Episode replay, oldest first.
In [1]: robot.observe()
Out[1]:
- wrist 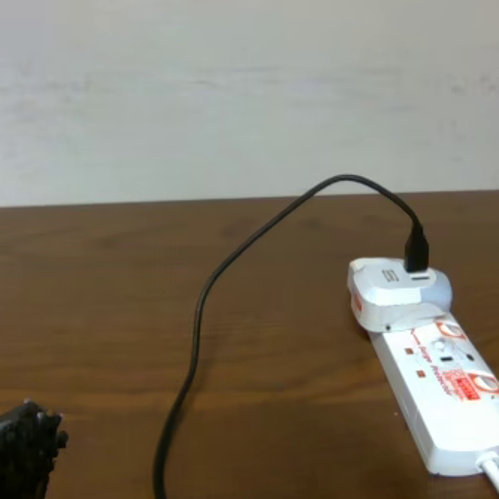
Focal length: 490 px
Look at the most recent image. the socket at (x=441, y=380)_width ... 6.5 cm
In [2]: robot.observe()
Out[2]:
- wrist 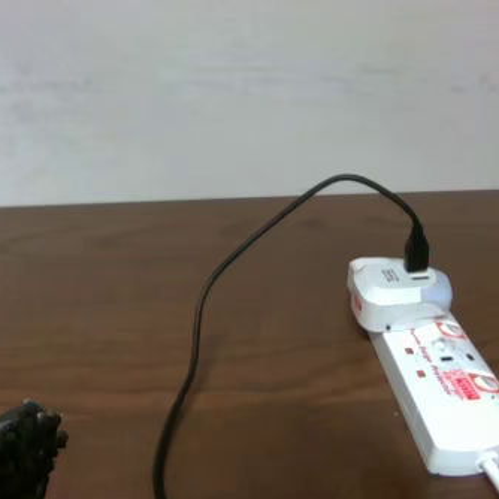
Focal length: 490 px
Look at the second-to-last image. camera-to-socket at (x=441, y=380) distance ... 30.7 cm
